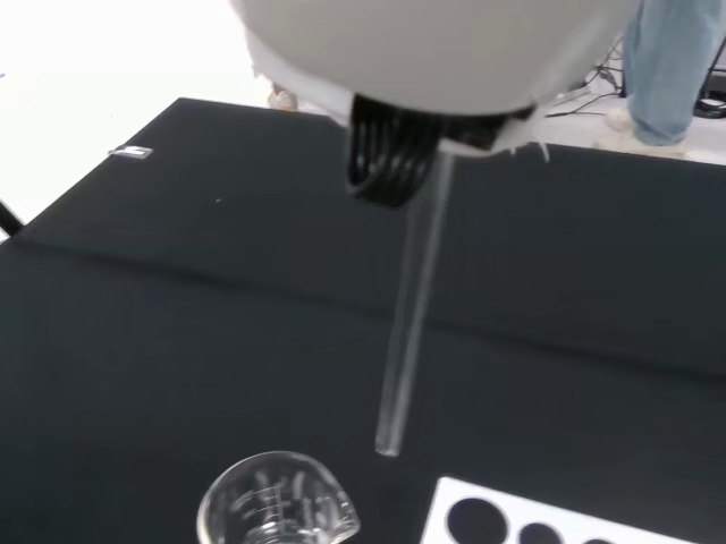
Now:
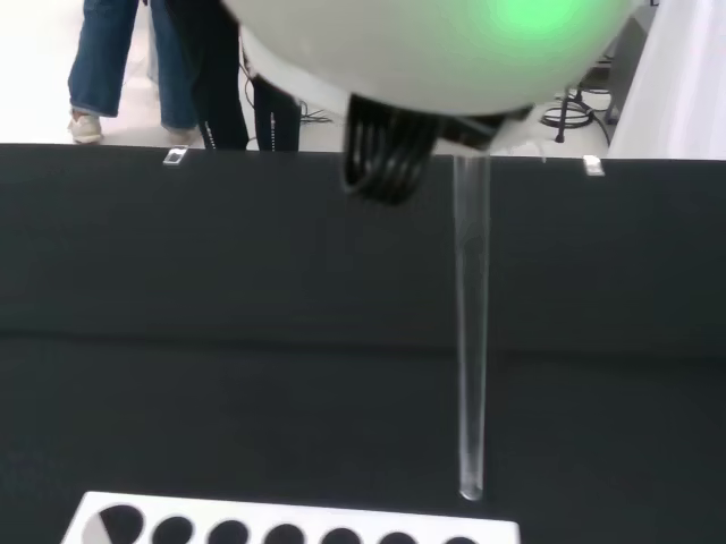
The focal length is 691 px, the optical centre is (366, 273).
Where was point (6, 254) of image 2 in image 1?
[284, 217]
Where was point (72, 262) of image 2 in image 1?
[346, 233]
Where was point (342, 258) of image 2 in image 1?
[624, 266]
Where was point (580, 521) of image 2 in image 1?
out of view
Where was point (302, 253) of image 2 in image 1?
[579, 254]
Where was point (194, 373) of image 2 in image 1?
[480, 364]
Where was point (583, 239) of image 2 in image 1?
out of view
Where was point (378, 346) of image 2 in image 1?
[680, 368]
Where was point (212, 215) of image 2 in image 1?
[478, 203]
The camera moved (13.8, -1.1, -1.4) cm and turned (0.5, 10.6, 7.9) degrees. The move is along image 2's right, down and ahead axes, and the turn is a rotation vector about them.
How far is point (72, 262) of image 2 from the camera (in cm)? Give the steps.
Same point in image 1: (346, 233)
Lens distortion: small
Without the rotation = (346, 233) rotated by (-0.5, -10.6, -7.9) degrees = (211, 250)
Disparity in x = 211 - 72 = 139 px
Pixels from centre = 211 - 366 = -155 px
Depth = (focal length * move right - pixels from centre * move ahead) / disparity = (691 * 13.8 - (-155) * (-1.4)) / 139 = (9535.8 - 217) / 139 = 9318.8 / 139 = 67.0 cm
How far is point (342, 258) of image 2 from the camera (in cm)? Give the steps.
Same point in image 1: (624, 266)
Lens distortion: small
Without the rotation = (624, 266) rotated by (-0.5, -10.6, -7.9) degrees = (484, 247)
Disparity in x = 484 - 342 = 142 px
Pixels from centre = 484 - 366 = 118 px
Depth = (focal length * move right - pixels from centre * move ahead) / disparity = (691 * 13.8 - 118 * (-1.4)) / 142 = (9535.8 - (-165.2)) / 142 = 9701 / 142 = 68.3 cm
